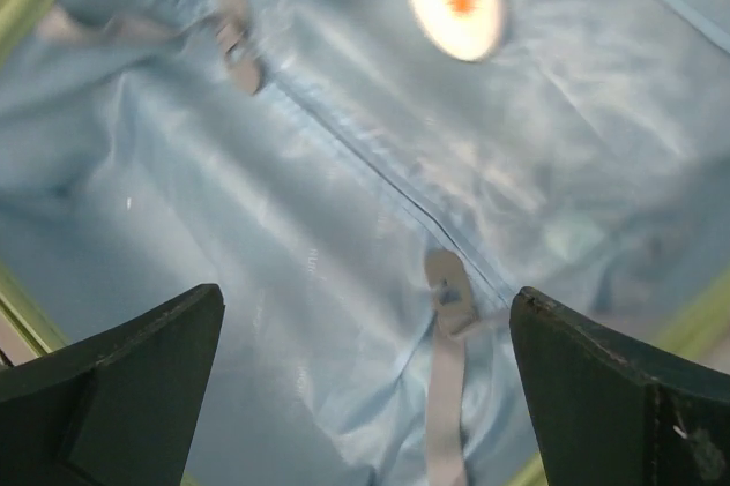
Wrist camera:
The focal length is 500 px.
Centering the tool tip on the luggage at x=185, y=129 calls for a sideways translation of 5.7 in left.
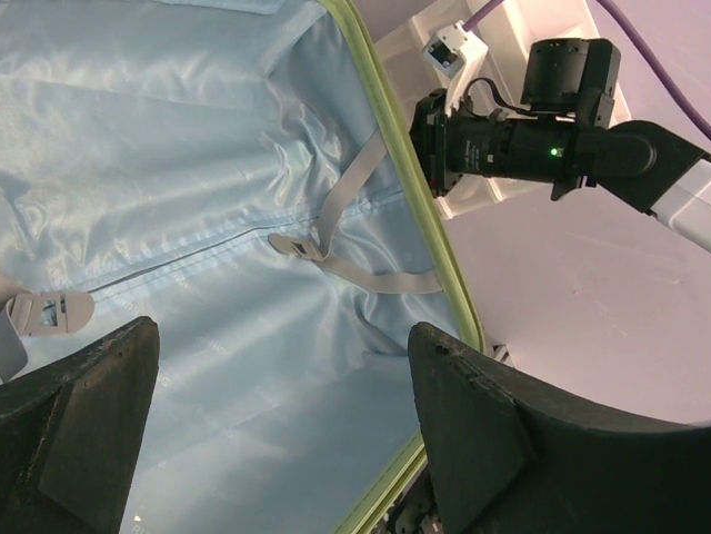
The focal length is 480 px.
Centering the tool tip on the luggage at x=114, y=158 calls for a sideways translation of 5.4 in left.
